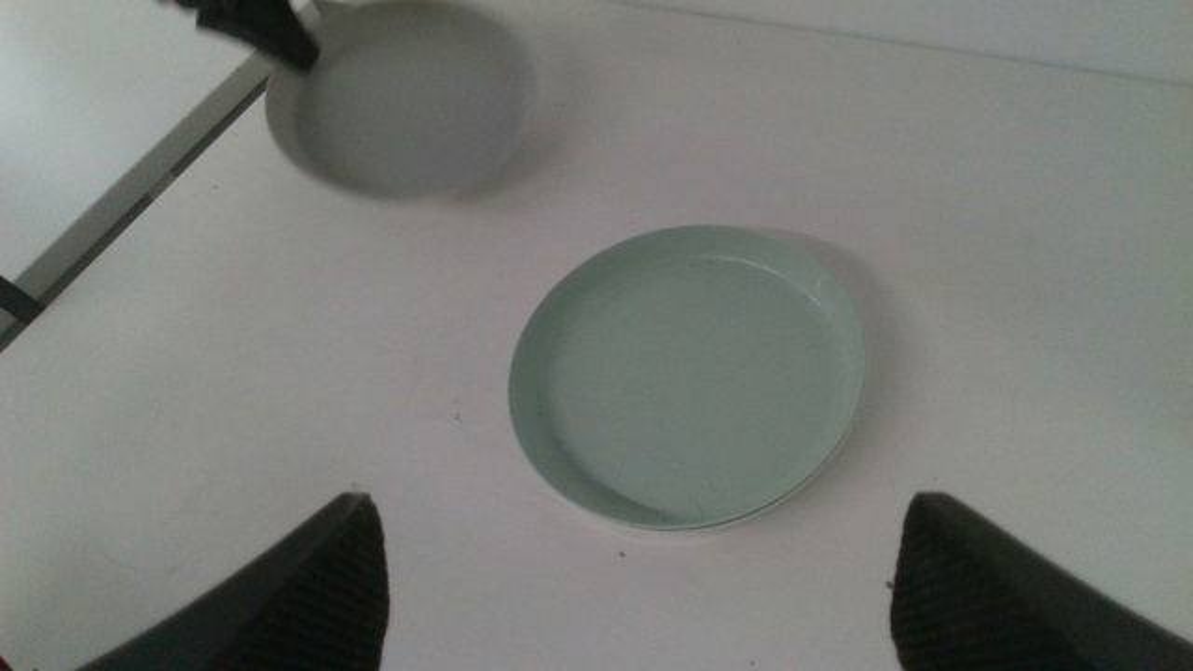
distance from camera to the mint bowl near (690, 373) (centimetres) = 45
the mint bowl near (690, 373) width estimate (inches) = 7
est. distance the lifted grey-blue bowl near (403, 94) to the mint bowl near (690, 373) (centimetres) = 31
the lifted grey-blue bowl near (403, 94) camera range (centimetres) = 60
